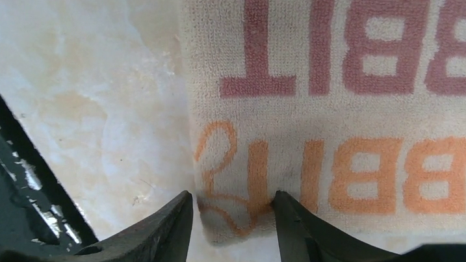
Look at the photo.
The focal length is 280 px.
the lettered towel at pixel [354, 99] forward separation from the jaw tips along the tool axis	0.024m.
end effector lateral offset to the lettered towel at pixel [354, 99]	Right: 0.056m.
